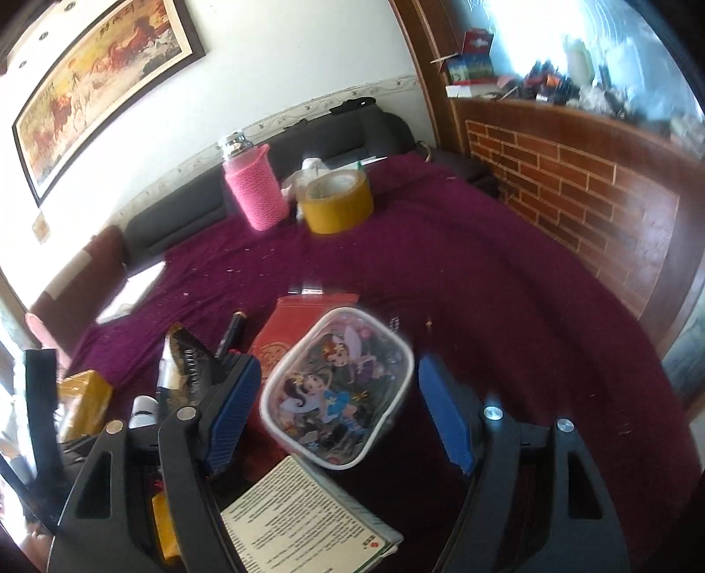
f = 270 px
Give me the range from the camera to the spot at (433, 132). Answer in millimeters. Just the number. 1372
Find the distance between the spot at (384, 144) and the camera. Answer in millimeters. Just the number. 1237
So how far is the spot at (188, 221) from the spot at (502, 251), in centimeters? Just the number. 154.9
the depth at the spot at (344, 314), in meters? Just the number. 0.176
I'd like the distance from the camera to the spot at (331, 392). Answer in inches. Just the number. 5.6
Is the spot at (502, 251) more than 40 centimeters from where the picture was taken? nope
